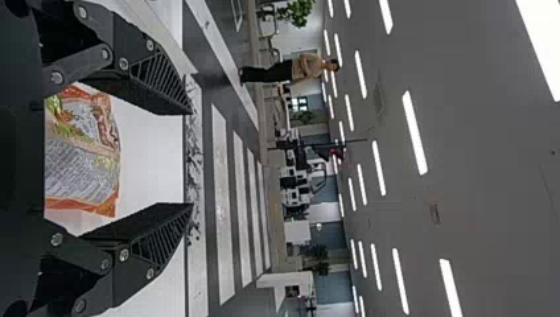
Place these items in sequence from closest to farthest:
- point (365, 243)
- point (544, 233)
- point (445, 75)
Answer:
point (544, 233) < point (445, 75) < point (365, 243)

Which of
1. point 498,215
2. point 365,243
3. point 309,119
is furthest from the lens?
point 309,119

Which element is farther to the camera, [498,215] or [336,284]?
[336,284]

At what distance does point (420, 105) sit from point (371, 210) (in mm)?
4514

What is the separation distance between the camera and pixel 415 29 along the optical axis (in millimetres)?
3843

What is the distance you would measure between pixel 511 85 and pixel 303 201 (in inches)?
316.75

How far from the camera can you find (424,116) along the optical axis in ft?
12.727

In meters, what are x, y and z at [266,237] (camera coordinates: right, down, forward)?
(-0.382, 1.662, 5.970)

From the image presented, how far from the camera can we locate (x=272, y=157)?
703.9 cm

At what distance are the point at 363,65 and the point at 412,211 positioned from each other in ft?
12.468

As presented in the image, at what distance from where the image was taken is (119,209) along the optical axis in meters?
0.443

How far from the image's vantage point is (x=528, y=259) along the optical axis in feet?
7.385

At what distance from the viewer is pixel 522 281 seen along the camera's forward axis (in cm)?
234.5

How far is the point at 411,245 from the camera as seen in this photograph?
4.940m

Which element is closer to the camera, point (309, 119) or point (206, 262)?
point (206, 262)

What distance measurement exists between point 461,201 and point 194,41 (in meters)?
3.424

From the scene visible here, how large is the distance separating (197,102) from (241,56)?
10.457 ft

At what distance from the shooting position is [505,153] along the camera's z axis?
2381 mm

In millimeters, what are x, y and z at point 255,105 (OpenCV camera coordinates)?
(-701, -1268, 6964)

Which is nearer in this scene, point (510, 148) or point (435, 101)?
point (510, 148)

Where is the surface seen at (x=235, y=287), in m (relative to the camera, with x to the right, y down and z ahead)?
(-0.596, 1.592, 3.495)

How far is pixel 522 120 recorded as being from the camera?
7.089 feet

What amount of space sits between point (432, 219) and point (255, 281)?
2.819 metres
